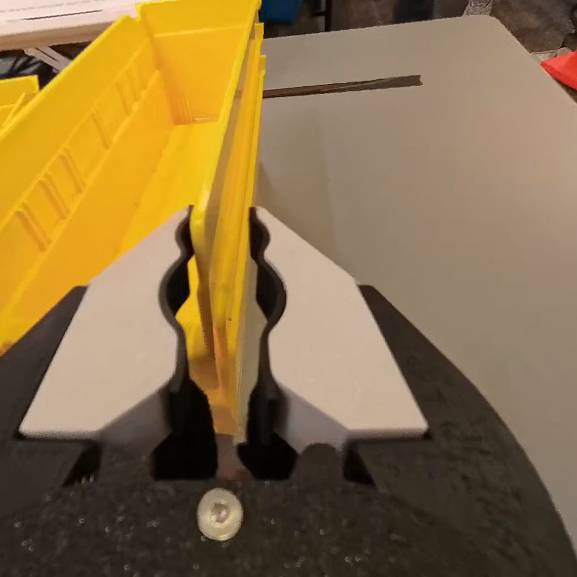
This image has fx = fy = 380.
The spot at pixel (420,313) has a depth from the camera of 295 millimetres.
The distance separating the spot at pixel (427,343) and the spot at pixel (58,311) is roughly 80 millimetres.
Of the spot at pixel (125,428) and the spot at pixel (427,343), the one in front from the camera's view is the spot at pixel (125,428).
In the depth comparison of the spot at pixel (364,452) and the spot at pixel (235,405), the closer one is the spot at pixel (364,452).
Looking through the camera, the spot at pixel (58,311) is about 80 millimetres away.
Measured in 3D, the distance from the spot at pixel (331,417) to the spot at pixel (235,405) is 107 millimetres.
